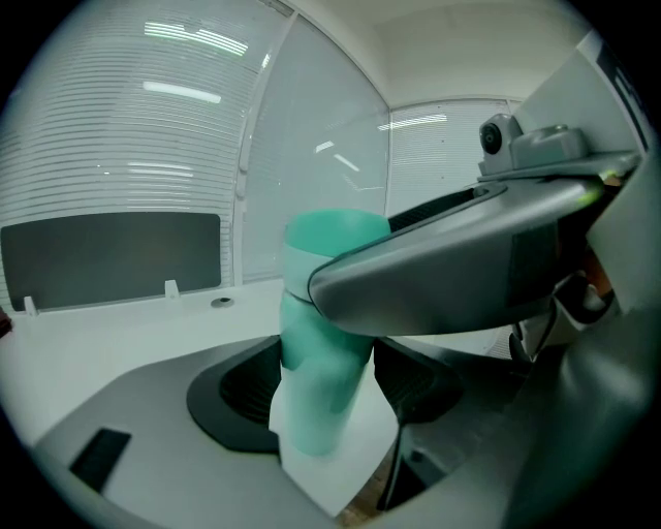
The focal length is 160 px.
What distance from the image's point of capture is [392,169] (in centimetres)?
131.2

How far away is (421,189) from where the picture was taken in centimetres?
117.8

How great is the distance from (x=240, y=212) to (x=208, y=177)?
0.162 metres

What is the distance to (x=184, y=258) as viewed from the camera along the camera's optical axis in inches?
14.40

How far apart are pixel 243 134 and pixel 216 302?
58.7 cm

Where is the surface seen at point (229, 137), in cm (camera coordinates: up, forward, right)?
(43.6, 40.4, -35.1)

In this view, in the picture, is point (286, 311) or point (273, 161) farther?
point (273, 161)

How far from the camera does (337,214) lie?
6.2cm

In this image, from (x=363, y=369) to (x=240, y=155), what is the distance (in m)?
0.671

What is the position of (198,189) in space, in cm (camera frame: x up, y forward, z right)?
(23.0, 38.3, -41.7)

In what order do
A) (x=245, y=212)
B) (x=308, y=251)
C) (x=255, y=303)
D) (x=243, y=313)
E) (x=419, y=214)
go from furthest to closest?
(x=245, y=212) → (x=255, y=303) → (x=243, y=313) → (x=419, y=214) → (x=308, y=251)

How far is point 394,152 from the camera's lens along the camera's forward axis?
127.2cm

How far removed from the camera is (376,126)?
1059 mm

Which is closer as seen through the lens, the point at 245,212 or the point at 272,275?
the point at 245,212

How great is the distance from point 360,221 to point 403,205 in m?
1.497

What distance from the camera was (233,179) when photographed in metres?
0.460

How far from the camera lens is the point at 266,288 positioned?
555mm

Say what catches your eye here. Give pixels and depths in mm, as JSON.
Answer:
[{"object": "lid", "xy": [331, 244], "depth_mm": 62}]
